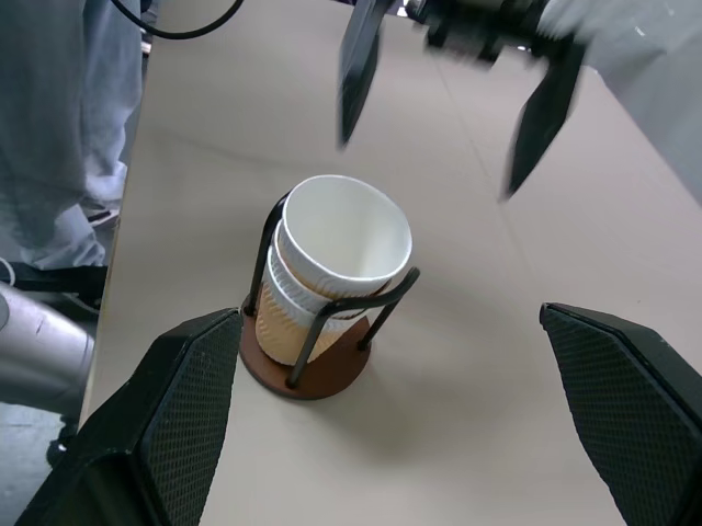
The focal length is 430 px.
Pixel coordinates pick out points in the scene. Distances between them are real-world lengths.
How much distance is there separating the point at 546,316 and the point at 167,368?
0.277 feet

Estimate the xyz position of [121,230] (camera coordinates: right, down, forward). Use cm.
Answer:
(-17.4, -2.5, 33.3)

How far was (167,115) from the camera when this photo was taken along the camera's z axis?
41.9 centimetres

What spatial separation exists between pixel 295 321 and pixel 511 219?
319 millimetres

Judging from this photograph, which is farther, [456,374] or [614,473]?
[456,374]

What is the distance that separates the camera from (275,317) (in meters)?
0.257

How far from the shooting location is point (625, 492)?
0.240ft

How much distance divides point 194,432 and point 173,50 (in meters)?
0.505

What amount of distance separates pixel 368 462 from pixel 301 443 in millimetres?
48

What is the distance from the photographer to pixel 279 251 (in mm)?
227

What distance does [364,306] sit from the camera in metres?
0.222

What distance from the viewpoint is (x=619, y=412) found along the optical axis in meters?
0.075

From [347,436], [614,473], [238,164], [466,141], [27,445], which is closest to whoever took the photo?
[614,473]

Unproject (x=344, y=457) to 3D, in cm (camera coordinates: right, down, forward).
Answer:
(-0.1, 13.2, 29.2)

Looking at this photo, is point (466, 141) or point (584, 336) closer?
point (584, 336)

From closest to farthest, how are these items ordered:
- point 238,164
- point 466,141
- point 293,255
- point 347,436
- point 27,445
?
point 293,255 → point 347,436 → point 238,164 → point 466,141 → point 27,445

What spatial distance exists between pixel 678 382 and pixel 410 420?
270 mm

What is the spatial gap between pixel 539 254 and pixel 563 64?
0.999 feet

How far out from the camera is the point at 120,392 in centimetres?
6.6

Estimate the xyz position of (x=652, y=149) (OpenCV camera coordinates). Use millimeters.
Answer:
(490, -182, 687)

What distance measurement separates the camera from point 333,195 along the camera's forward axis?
244 millimetres

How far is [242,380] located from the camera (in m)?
0.297

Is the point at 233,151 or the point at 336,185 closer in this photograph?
the point at 336,185
